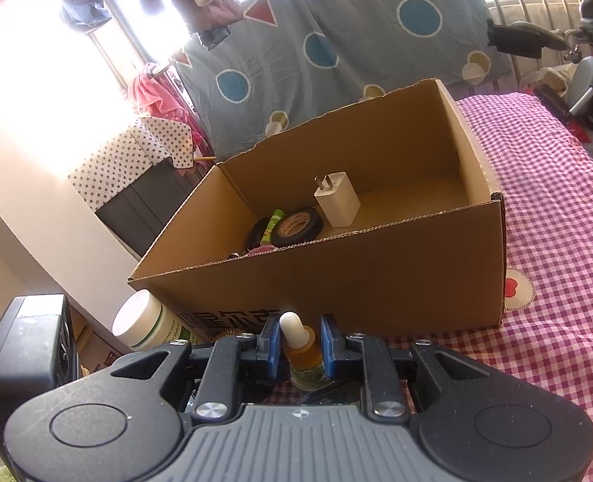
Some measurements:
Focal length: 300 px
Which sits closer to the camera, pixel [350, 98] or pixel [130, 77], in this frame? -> pixel [350, 98]
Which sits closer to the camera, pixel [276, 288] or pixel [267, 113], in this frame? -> pixel [276, 288]
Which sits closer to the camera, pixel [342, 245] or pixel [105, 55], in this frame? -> pixel [342, 245]
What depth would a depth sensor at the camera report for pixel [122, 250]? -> approximately 0.96 m
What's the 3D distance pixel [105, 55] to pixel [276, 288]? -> approximately 2.33 m
